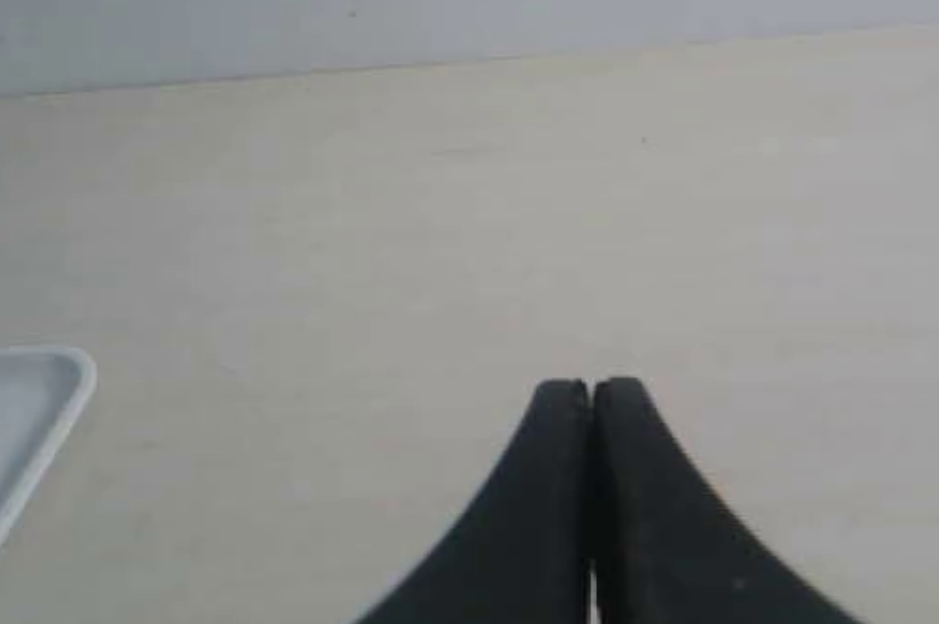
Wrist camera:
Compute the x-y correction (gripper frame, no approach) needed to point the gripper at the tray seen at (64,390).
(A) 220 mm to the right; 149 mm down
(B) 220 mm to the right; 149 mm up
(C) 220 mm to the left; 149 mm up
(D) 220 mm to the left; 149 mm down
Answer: D
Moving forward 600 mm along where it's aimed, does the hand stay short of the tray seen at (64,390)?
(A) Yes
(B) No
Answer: B
